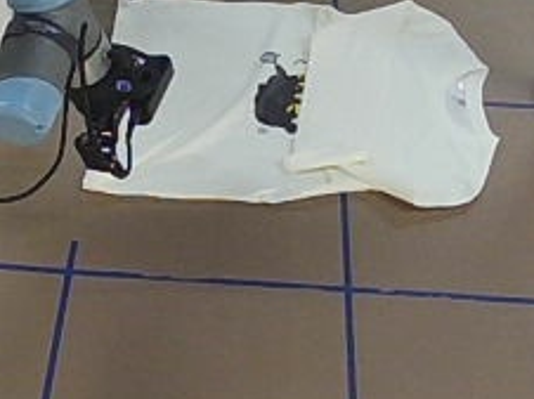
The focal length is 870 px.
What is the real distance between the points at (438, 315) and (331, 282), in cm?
15.3
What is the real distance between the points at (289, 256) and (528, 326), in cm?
34.2
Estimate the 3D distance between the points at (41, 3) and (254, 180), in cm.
53.0
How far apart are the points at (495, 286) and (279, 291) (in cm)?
30.6
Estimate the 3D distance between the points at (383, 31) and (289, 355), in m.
0.697
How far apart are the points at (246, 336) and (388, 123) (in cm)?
48.0
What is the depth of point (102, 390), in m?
1.139
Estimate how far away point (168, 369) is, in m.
1.155
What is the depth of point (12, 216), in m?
1.307
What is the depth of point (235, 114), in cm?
142.5
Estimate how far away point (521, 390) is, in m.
1.143
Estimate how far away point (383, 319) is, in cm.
120.8
